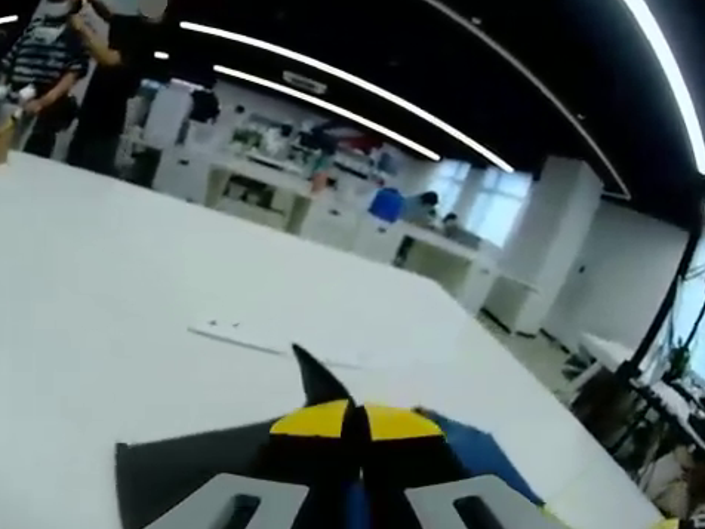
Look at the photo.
Question: Estimate the distance between the camera and the spot at column 350, row 237. Reply in plain English.
Answer: As far as I can tell, the spot at column 350, row 237 is 2.41 metres from the camera.

Question: What's the spatial distance between the spot at column 234, row 365 and the spot at column 110, row 308? Reply in plain English.
Answer: distance from the spot at column 234, row 365 to the spot at column 110, row 308 is roughly 0.18 metres

Question: the depth at the spot at column 535, row 320? Reply in plain English.
Answer: The photo places the spot at column 535, row 320 at a depth of 3.85 metres.

